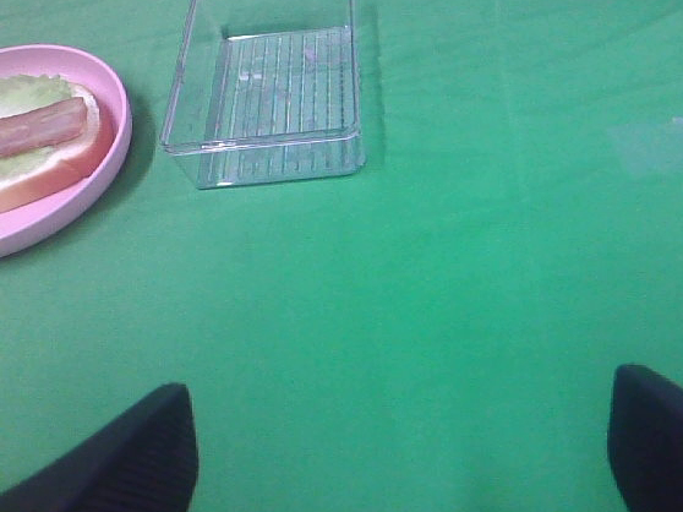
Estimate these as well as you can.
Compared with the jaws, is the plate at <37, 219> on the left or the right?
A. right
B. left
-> B
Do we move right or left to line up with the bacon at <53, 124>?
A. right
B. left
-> B
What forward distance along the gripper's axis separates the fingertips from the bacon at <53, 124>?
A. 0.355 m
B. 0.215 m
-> A
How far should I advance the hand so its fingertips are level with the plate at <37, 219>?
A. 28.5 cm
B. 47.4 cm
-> A
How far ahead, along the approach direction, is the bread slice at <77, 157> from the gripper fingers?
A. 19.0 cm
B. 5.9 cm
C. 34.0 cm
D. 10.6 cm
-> C
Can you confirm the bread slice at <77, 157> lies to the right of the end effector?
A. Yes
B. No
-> B
